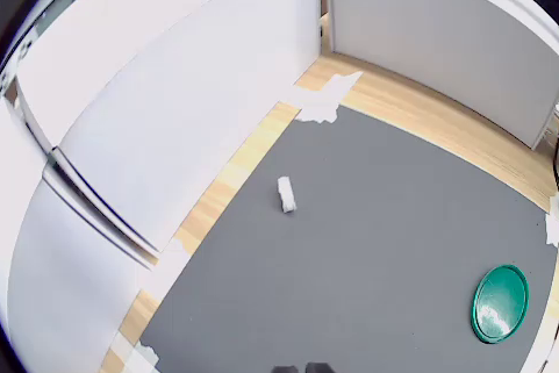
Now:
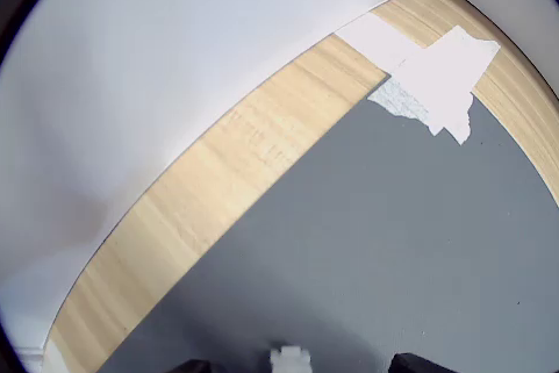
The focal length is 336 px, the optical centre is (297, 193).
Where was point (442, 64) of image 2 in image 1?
[324, 96]
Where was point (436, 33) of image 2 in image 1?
[323, 82]
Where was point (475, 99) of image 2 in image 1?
[340, 105]
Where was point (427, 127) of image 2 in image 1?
[317, 121]
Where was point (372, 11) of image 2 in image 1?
[294, 84]
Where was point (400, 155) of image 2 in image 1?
[308, 132]
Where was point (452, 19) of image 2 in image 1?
[334, 70]
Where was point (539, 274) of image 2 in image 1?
[393, 158]
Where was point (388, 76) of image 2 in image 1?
[300, 110]
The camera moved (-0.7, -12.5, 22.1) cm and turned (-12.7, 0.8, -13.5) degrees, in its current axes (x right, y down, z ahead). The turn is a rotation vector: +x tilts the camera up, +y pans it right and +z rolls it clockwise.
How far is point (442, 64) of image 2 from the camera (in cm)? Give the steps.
Same point in image 1: (324, 96)
Lens distortion: too large to triangulate
Estimated depth ≈ 13.2 cm
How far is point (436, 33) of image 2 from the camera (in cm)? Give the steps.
Same point in image 1: (323, 82)
Lens distortion: too large to triangulate
Estimated depth ≈ 14.0 cm
